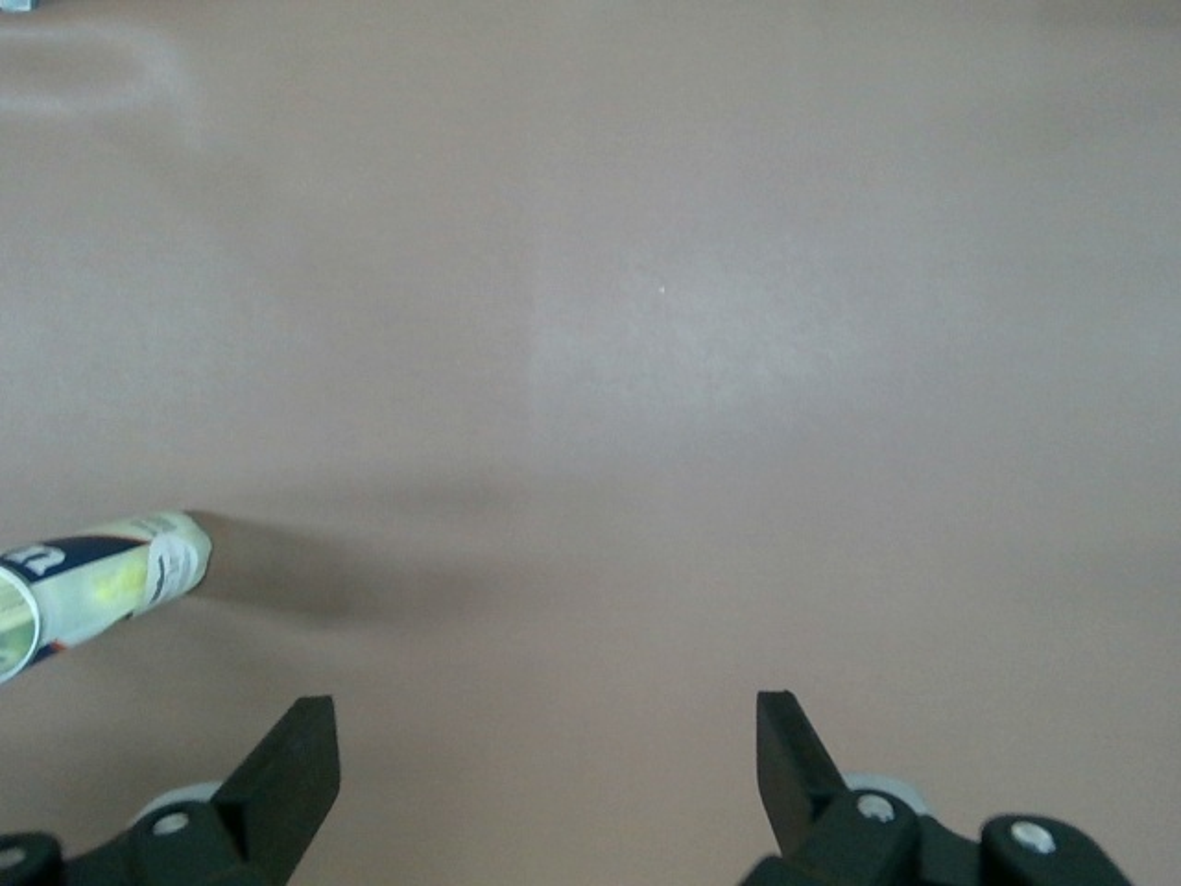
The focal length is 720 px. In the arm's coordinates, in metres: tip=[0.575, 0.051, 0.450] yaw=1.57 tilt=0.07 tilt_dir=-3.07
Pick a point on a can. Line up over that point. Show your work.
Can: at (71, 586)
Spot straight below the gripper: (580, 489)
Gap right in the image ≈ -0.316 m
Gap up in the image ≈ -0.039 m
Image right, in the arm's axes = (cos(yaw), sin(yaw)) = (cos(1.57), sin(1.57)) = (0.001, 1.000)
Image up, in the arm's axes = (-sin(yaw), cos(yaw)) = (-1.000, 0.001)
Move = gap right × image right + gap up × image up = -0.316 × (0.001, 1.000) + (-0.039) × (-1.000, 0.001) = (0.039, -0.316) m
Target = tip + move = (0.575, 0.051) + (0.039, -0.316) = (0.614, -0.265) m
Length of the move = √(0.039² + (-0.316)²) = 0.318 m
Lined up before moving (within 0.02 m)? 0.318 ≥ 0.02, so no
